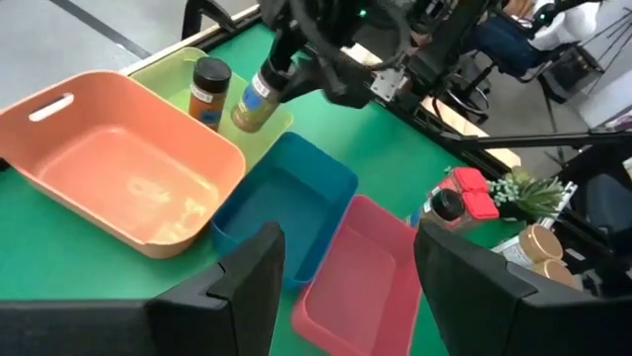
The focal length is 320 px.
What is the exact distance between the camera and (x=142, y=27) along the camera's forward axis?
5.777 ft

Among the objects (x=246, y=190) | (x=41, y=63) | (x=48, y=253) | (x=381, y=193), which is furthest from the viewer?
(x=41, y=63)

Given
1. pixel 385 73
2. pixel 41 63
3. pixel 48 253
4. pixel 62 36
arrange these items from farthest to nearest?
pixel 62 36 → pixel 41 63 → pixel 385 73 → pixel 48 253

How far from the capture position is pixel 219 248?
14.21 inches

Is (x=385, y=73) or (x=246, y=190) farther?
(x=385, y=73)

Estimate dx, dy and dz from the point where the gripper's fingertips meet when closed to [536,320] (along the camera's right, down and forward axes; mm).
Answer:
(27, 4, -56)

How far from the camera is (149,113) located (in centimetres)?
38.5

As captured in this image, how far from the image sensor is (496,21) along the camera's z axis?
2.206m

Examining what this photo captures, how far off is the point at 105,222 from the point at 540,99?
15.081 ft

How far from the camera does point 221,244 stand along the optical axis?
0.347m

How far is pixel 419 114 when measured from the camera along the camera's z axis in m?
0.736

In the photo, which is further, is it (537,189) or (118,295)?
(537,189)

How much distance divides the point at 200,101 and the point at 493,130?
294.5cm

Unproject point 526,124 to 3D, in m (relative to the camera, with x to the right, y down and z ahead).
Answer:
(2.086, -0.577, 3.178)

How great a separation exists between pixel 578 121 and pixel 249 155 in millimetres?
4649

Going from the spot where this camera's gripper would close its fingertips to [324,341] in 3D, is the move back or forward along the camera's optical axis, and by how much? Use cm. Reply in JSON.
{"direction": "forward", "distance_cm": 22.9}

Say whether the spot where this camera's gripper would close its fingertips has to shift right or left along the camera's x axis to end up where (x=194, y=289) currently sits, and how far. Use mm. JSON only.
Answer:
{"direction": "left", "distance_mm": 34}

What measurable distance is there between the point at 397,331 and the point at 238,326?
1.177ft

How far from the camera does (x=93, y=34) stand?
1.592 metres

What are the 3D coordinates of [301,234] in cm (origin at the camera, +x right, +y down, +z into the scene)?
(-2.3, 7.2, 43.8)

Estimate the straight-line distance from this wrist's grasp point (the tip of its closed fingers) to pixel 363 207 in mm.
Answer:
336

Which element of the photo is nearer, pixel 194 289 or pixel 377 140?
pixel 194 289

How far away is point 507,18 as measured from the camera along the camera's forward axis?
217.2 centimetres

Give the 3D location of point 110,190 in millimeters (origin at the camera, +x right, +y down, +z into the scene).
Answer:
(-239, 10, 363)

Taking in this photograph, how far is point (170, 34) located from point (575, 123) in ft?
14.069

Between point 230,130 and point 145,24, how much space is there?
1.747 meters

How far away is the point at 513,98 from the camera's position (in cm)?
342.1
